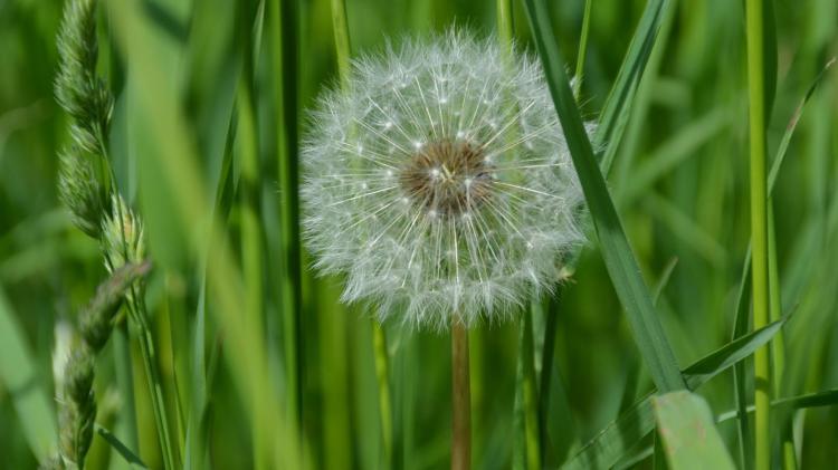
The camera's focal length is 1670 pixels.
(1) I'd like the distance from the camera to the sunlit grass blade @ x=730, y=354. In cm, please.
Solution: 22.5 cm
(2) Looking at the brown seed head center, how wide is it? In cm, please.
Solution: 1.5 cm
